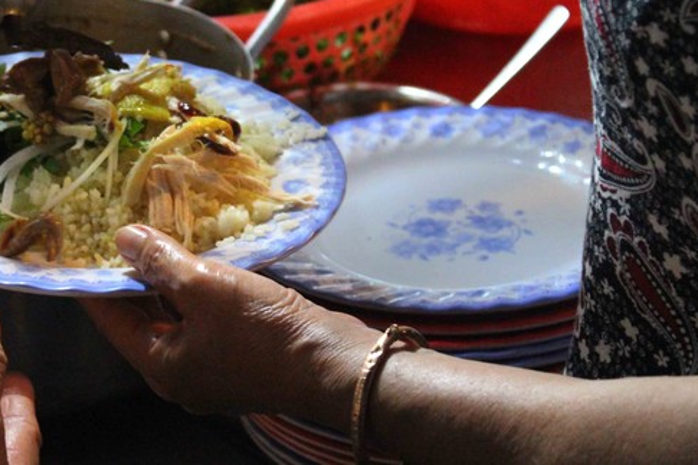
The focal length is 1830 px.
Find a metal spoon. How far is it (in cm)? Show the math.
Pixel: (524, 53)
Edge pixels: (474, 108), (566, 7)
Size in pixels = √((566 − 474)² + (108 − 7)²) = 137 px
Physical size ≈ 7.9 cm
Distance from the camera = focal length × physical size ÷ size in pixels = 1830 × 7.9 ÷ 137 = 105.5 cm
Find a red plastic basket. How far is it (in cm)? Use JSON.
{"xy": [320, 22], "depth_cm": 105.5}
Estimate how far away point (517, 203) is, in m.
0.966
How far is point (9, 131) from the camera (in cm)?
86.5
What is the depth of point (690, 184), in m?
0.715
